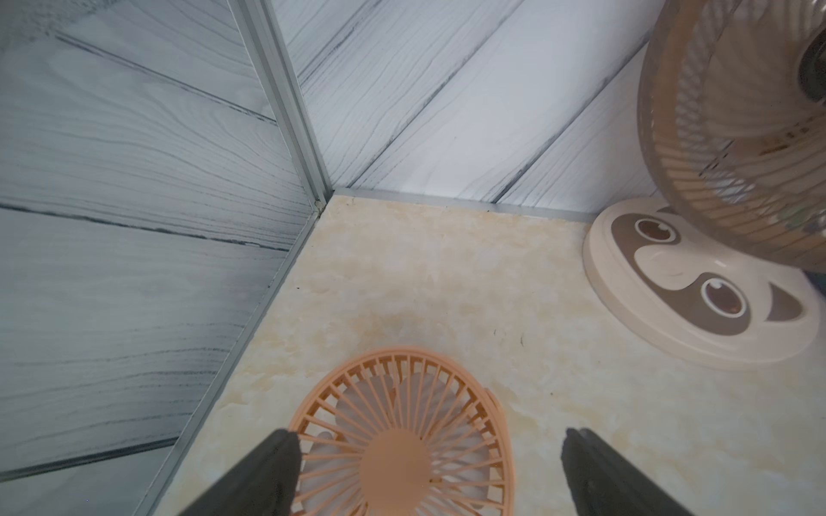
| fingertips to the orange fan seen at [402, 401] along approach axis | 55 millimetres |
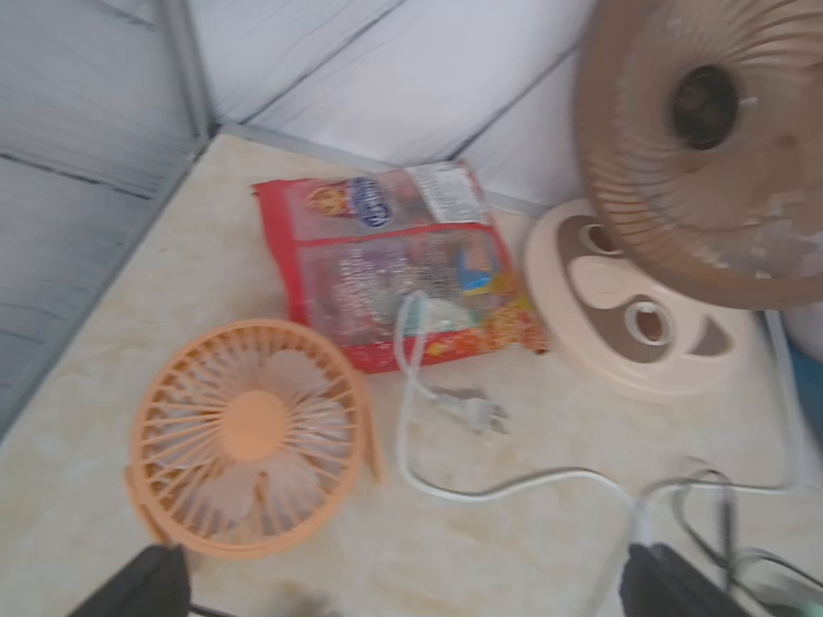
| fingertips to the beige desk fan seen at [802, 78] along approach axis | 233 millimetres |
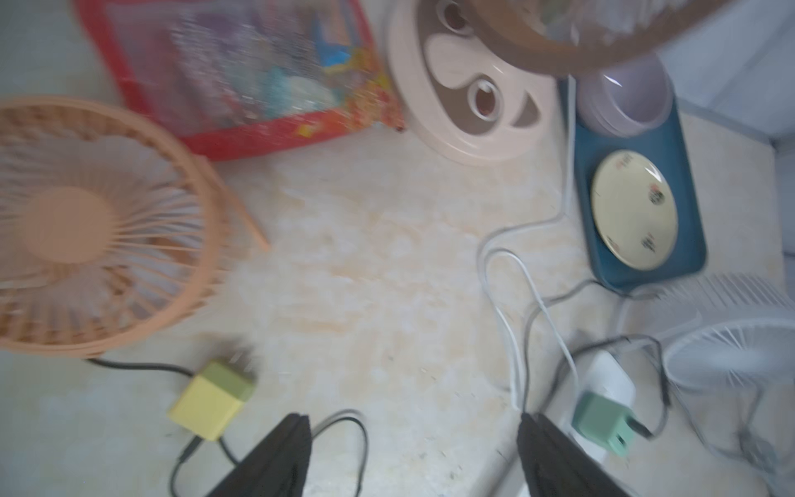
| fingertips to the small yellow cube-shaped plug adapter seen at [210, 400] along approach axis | 74 millimetres |
